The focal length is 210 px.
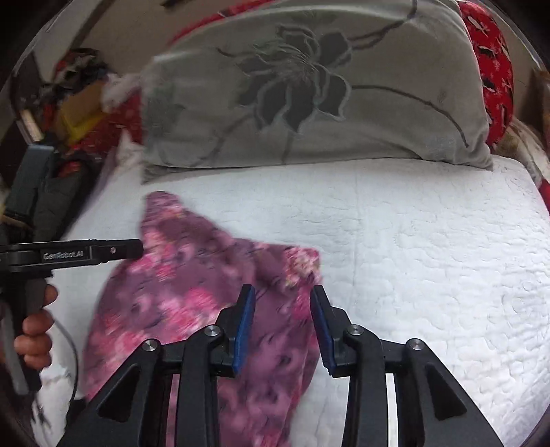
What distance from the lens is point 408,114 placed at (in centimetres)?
15.1

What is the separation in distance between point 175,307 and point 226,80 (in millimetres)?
242

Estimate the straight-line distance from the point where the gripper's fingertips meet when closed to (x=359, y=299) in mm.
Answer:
56

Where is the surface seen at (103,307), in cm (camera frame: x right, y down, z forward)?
(-18.5, 7.7, 15.6)

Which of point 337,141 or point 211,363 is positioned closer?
point 211,363

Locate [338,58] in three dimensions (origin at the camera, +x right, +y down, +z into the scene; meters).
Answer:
(0.058, -0.169, 0.145)

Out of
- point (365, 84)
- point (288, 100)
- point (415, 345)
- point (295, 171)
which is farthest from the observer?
point (295, 171)

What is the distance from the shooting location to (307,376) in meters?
0.107

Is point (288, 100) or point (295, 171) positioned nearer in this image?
point (288, 100)

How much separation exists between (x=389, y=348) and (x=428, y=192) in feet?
0.571

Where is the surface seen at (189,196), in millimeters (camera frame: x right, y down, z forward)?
(-116, -49, 256)

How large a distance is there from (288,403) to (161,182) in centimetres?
34.8

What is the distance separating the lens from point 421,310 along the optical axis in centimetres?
11.5

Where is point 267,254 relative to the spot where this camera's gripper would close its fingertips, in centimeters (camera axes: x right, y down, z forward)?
(-0.9, -2.1, 3.1)

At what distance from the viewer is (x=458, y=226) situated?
141mm

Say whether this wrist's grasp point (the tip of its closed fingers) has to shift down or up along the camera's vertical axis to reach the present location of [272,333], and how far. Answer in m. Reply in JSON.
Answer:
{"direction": "down", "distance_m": 0.027}

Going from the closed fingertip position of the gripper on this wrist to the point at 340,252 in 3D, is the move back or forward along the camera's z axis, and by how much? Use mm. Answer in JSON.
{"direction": "forward", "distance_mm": 30}

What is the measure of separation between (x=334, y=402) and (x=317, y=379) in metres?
0.020

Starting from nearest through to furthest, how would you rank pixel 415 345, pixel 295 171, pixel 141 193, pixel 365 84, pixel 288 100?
pixel 415 345 < pixel 365 84 < pixel 288 100 < pixel 295 171 < pixel 141 193

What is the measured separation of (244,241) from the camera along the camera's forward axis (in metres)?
0.176

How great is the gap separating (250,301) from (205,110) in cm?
23.3

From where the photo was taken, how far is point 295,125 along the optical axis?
20.0 centimetres

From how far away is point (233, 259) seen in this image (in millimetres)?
168

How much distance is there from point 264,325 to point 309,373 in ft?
0.144

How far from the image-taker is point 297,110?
0.618 ft

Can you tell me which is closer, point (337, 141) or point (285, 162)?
point (337, 141)

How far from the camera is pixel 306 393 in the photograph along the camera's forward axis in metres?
0.103
